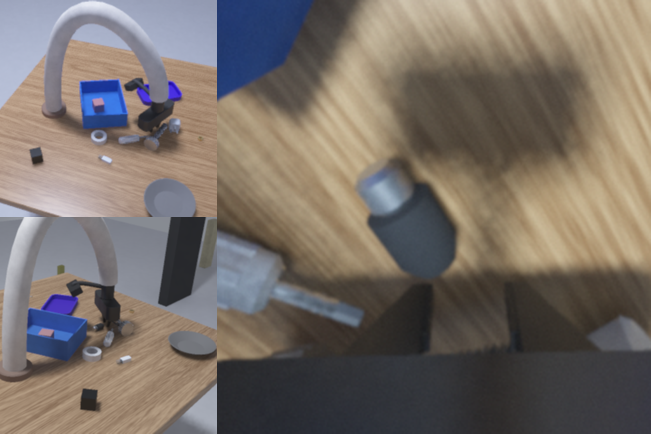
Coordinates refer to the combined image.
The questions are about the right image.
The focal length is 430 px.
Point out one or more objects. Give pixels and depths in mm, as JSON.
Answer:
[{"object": "plug", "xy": [407, 220], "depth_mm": 127}]

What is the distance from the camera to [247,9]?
0.260 ft

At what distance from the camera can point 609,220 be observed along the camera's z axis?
0.15 m

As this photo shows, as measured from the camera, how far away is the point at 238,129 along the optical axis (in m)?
0.14

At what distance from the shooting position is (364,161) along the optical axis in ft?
0.46

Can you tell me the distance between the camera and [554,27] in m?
0.12

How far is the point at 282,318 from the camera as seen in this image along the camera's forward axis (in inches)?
7.05

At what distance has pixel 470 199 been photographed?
147mm
